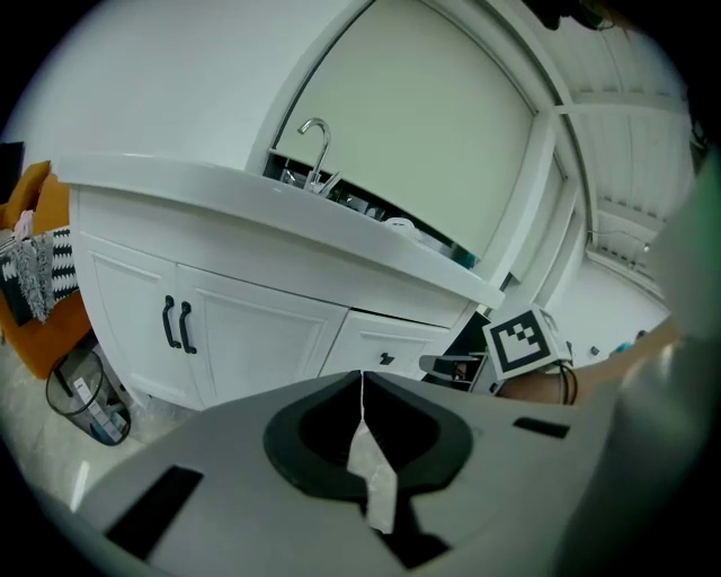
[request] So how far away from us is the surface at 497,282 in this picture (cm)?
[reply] 116.0
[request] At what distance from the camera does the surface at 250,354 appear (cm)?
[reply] 29.4
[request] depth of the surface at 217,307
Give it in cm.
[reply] 23.2
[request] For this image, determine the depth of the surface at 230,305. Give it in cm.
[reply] 23.8
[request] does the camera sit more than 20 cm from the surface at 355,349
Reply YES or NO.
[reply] YES
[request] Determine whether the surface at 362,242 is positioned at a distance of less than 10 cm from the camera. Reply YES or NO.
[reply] NO
